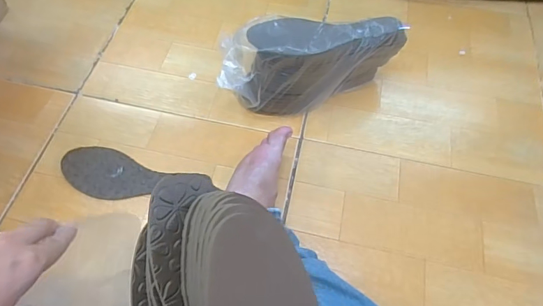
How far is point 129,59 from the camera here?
0.770m

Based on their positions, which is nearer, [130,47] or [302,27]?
[302,27]

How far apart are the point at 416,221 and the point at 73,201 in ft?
1.667

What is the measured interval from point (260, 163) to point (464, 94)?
414mm

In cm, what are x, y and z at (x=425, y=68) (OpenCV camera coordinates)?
(28.7, -16.0, 79.6)

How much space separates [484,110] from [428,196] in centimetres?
21.6

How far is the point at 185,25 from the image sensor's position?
2.697 ft

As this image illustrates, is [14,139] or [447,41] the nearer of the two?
[14,139]

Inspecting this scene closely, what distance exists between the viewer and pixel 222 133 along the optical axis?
697mm

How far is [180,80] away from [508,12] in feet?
2.256

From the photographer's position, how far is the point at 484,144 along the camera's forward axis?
0.718 metres

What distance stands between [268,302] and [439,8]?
0.809 m

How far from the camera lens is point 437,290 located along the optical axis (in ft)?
1.921

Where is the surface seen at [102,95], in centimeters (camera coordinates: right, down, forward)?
(-30.0, -10.2, 72.6)

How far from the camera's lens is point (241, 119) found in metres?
0.714

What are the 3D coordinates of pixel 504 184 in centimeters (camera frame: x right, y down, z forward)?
(36.0, 4.7, 67.3)

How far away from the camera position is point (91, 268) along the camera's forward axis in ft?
1.955

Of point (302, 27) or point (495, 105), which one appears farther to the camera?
point (495, 105)

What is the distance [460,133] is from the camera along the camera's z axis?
72.2 centimetres

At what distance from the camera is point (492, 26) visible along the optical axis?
859 millimetres

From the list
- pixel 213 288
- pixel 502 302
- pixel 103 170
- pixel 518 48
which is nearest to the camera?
pixel 213 288

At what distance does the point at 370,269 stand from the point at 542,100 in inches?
18.46

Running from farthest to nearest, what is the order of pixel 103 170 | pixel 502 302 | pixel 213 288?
pixel 103 170 → pixel 502 302 → pixel 213 288
